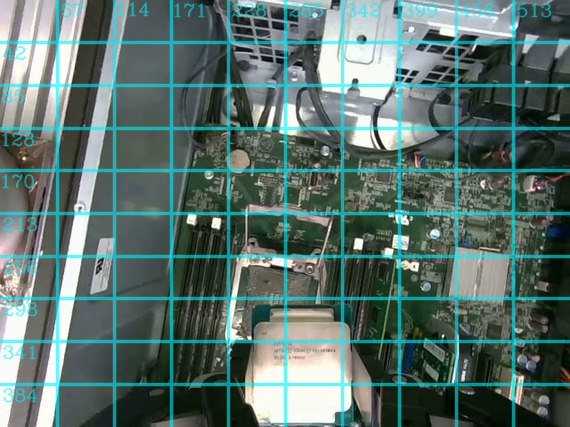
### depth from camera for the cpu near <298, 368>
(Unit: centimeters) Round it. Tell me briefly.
Roughly 15 centimetres.

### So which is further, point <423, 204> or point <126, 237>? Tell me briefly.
It would be point <423, 204>.

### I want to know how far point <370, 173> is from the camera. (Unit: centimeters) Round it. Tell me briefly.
Close to 30 centimetres.

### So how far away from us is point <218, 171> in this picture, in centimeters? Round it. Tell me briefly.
Around 30 centimetres.

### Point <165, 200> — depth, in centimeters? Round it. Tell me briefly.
Maybe 26 centimetres.

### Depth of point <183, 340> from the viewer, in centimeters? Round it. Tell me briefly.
About 30 centimetres from the camera.

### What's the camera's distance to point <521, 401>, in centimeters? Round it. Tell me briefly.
That's 28 centimetres.

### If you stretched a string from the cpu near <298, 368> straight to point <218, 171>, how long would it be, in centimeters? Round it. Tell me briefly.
That's roughly 19 centimetres.

